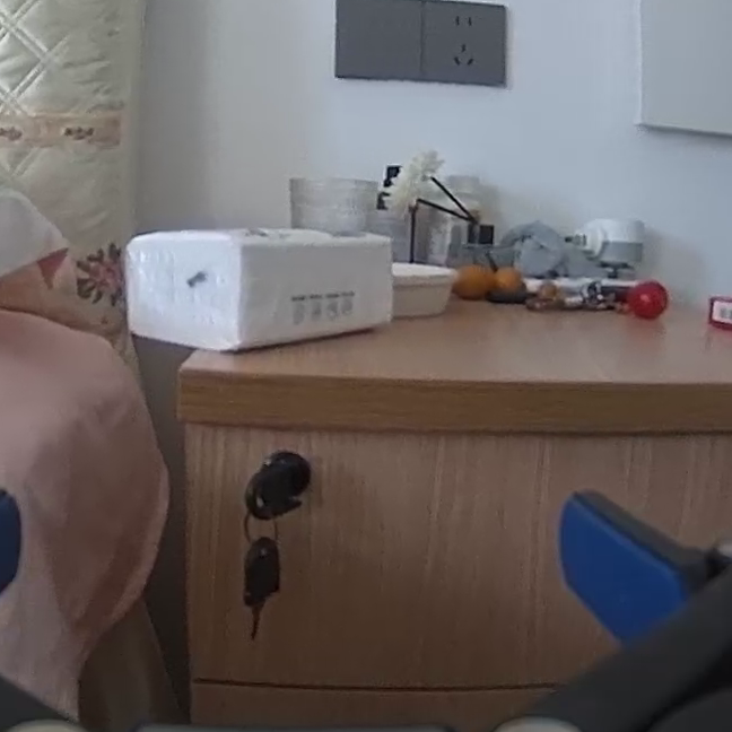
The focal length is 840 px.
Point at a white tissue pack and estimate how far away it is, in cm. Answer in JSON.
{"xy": [202, 288], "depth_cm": 41.9}
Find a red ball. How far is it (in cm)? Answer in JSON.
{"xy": [647, 298], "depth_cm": 59.2}
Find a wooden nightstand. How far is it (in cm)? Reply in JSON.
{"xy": [447, 436], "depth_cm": 37.4}
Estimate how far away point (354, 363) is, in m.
0.40
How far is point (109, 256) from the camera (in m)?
0.70
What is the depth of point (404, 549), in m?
0.38
